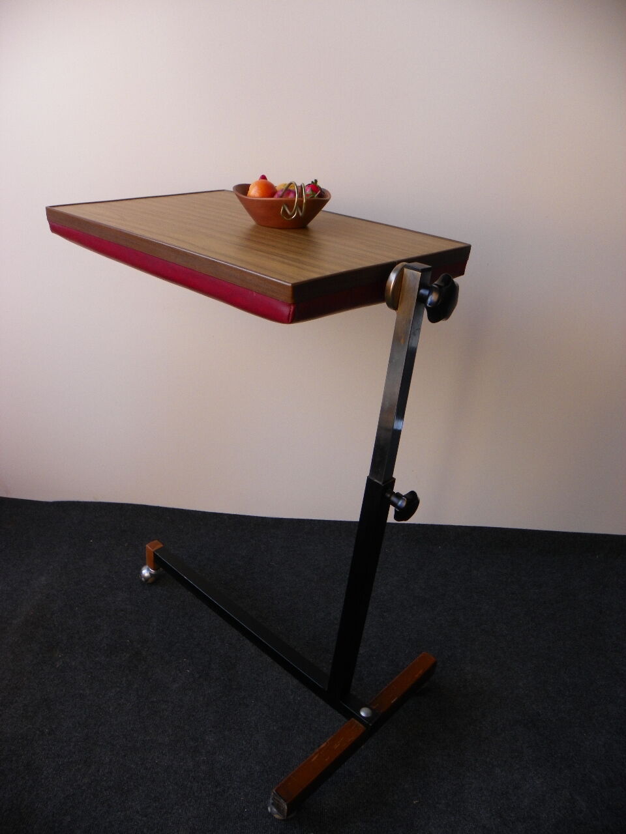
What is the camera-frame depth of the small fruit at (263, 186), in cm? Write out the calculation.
Edge pixels: (247, 190), (277, 190)
Physical span parallel to the image plane ≈ 4.4 cm
Apparent span = 277 - 247 = 30 px
Focal length ≈ 630 px
Depth = focal length · physical span / apparent span = 630 · 4.4 / 30 = 92.4 cm
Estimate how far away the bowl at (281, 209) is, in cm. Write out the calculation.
Edge pixels: (235, 195), (330, 195)
Physical span parallel to the image plane ≈ 14.5 cm
Apparent span = 330 - 235 = 95 px
Depth = focal length · physical span / apparent span = 630 · 14.5 / 95 = 96.2 cm
